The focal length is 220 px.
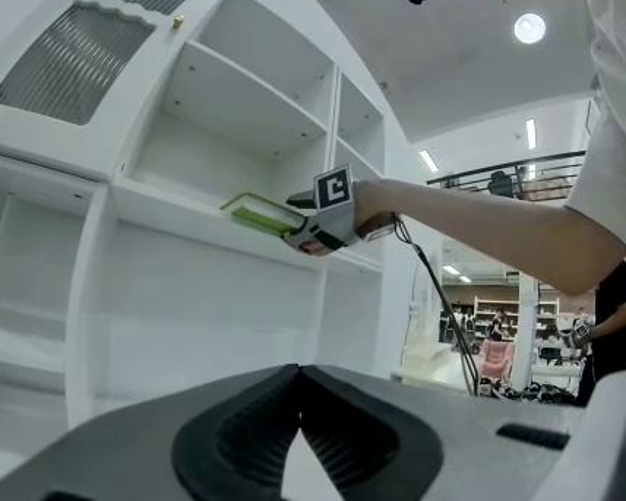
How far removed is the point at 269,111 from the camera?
19.11 inches

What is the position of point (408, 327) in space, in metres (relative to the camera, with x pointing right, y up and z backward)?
(0.650, -0.517, -1.380)

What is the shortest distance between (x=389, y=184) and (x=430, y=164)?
6176 mm

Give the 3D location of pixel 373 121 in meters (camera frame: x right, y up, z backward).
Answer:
(0.247, 0.521, -0.818)

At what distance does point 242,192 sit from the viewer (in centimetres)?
61.3

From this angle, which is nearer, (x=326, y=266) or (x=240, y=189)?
(x=240, y=189)

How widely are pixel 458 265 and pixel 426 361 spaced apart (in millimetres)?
5370

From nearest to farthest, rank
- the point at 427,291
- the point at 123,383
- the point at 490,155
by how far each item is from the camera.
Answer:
the point at 123,383 → the point at 427,291 → the point at 490,155

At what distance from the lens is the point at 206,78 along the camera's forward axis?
381mm

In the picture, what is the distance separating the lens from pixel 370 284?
0.693 metres

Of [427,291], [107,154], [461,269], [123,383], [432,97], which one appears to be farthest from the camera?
[461,269]

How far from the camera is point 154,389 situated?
1.333 feet

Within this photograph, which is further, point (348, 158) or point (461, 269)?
point (461, 269)

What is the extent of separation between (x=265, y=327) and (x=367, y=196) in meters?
0.528

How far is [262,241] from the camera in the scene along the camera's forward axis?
467 mm

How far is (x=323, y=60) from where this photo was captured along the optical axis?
0.593 metres

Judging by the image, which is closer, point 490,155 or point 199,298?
point 199,298

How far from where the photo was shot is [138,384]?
0.383 metres

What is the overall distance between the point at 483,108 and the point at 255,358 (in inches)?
213.64

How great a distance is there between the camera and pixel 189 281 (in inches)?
19.97

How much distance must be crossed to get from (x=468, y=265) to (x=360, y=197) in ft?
21.955

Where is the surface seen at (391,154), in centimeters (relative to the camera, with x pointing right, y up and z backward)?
(51.1, 63.1, -135.1)

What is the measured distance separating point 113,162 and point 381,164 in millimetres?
756
